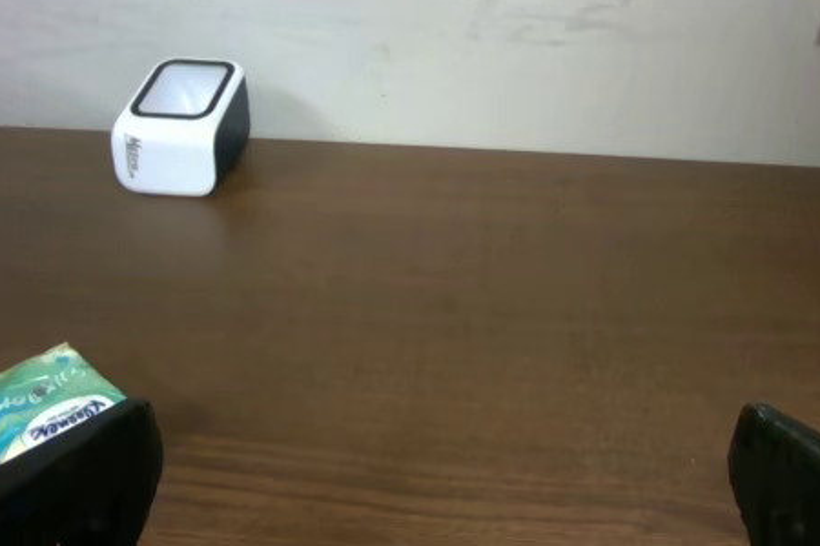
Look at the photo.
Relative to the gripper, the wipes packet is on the left.
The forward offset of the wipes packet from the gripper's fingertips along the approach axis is fourteen centimetres.
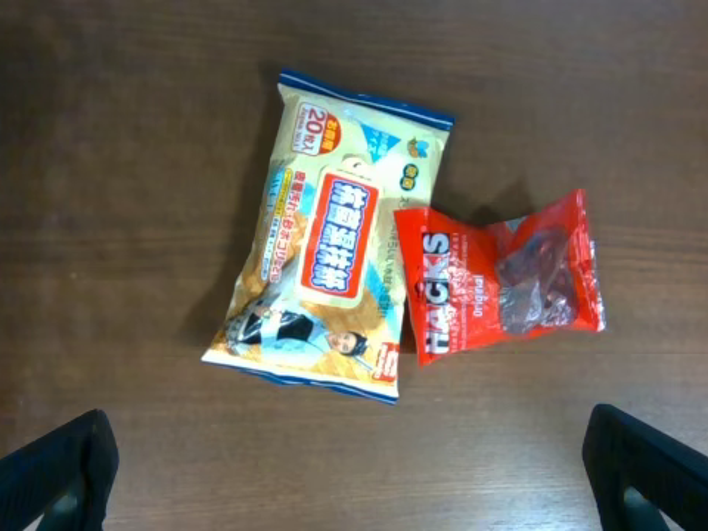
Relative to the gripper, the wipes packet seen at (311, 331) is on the left.
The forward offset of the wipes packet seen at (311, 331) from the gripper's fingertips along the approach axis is twenty centimetres.
